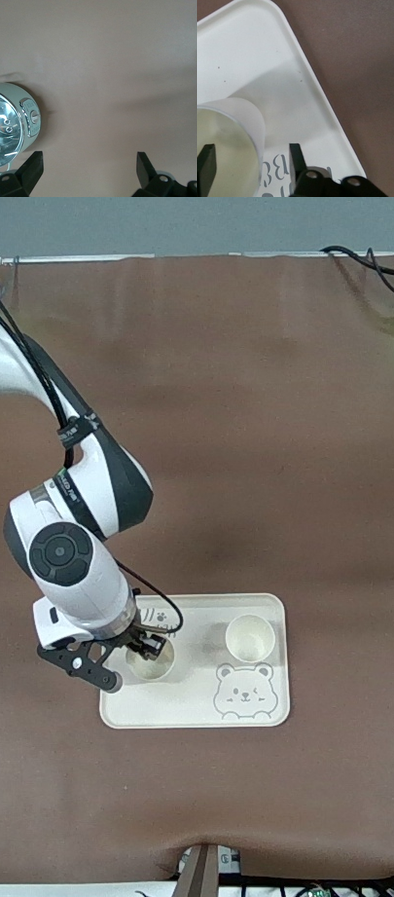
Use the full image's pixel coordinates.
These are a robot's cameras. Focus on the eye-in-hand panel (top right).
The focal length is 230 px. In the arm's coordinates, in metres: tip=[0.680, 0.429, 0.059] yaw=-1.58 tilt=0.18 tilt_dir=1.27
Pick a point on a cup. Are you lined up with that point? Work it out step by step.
Cup: pixel (203, 134)
Going straight down, the gripper lands at: (259, 139)
Error right in the image: about -0.055 m
Error up in the image: about -0.002 m
Image right, in the arm's axes = (cos(yaw), sin(yaw)) = (cos(-1.58), sin(-1.58)) = (-0.009, -1.000)
Image up, in the arm's axes = (-sin(yaw), cos(yaw)) = (1.000, -0.009)
Move = error right * image right + error up * image up = -0.055 * (-0.009, -1.000) + (-0.002) * (1.000, -0.009) = (-0.002, 0.055) m
New position = tip + move = (0.680, 0.429) + (-0.002, 0.055) = (0.678, 0.484) m
Distance to move = sqrt((-0.002)^2 + 0.055^2) = 0.055 m
Lined up (within 0.02 m)? 0.055 >= 0.02, so no
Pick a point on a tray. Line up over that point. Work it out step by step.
Tray: pixel (223, 59)
Going straight down, the gripper lands at: (259, 139)
Error right in the image: about -0.041 m
Error up in the image: about 0.069 m
Image right, in the arm's axes = (cos(yaw), sin(yaw)) = (cos(-1.58), sin(-1.58)) = (-0.009, -1.000)
Image up, in the arm's axes = (-sin(yaw), cos(yaw)) = (1.000, -0.009)
Move = error right * image right + error up * image up = -0.041 * (-0.009, -1.000) + 0.069 * (1.000, -0.009) = (0.069, 0.040) m
New position = tip + move = (0.680, 0.429) + (0.069, 0.040) = (0.749, 0.469) m
Distance to move = sqrt(0.069^2 + 0.040^2) = 0.080 m
Lined up to begin with (within 0.02 m)? 0.080 >= 0.02, so no
